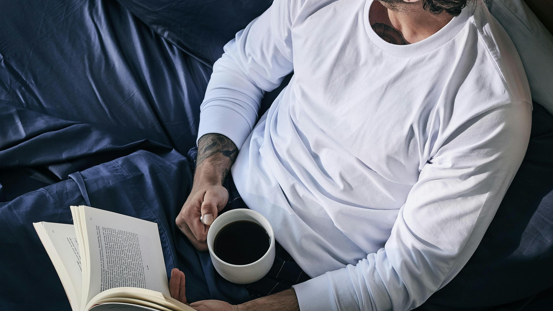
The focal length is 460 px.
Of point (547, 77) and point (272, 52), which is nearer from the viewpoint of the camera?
point (547, 77)

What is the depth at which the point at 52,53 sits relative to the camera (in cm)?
140

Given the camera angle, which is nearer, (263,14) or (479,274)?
(479,274)

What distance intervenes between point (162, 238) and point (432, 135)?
609 millimetres

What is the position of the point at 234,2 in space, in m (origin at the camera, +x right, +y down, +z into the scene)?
(-0.12, -0.43, 1.30)

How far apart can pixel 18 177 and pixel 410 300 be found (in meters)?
0.95

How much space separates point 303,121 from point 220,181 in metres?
0.25

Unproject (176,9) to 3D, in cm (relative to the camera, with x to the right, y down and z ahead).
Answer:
(-30, -44, 138)

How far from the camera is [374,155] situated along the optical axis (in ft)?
3.04

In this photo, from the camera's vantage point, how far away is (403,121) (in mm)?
891

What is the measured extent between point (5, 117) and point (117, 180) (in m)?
0.37

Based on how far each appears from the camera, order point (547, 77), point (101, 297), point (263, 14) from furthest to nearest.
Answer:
1. point (263, 14)
2. point (547, 77)
3. point (101, 297)

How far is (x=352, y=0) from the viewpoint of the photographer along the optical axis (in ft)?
3.24

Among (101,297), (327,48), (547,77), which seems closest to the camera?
(101,297)

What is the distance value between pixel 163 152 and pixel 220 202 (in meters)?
0.28

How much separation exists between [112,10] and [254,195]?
2.80ft

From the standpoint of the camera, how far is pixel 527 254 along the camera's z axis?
2.82 ft

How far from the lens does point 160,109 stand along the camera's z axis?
4.37 feet

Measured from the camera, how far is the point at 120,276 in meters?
0.79

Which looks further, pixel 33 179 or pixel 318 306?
pixel 33 179

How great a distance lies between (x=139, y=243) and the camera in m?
0.90

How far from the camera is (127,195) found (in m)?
1.06

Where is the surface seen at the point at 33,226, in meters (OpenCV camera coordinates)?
(-0.49, 0.14, 0.96)
